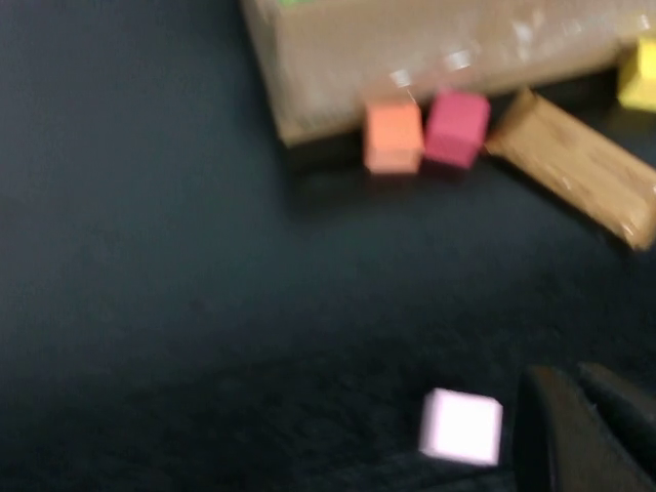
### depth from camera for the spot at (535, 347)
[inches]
It's 16.2 inches away.

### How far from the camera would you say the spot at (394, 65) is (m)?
That's 0.406 meters.

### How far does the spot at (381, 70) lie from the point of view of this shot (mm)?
Roughly 408 millimeters from the viewpoint.

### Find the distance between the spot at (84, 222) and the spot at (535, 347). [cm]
It's about 32.3 centimeters.

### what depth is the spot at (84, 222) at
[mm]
The spot at (84, 222) sits about 443 millimeters away.

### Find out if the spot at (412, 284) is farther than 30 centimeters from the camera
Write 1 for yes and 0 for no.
1

